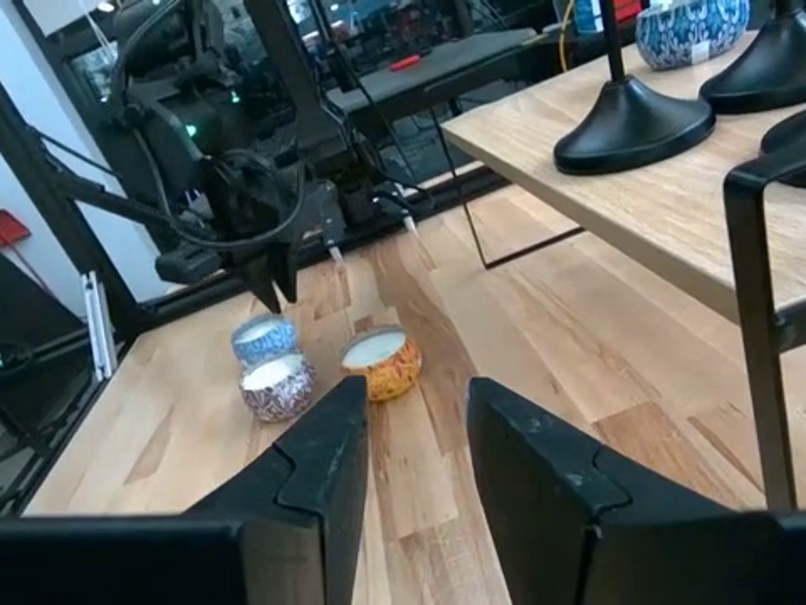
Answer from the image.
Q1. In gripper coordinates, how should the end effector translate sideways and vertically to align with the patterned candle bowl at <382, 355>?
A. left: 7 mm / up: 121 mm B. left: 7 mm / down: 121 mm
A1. B

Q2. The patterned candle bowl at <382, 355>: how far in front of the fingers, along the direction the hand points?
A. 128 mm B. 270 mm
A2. B

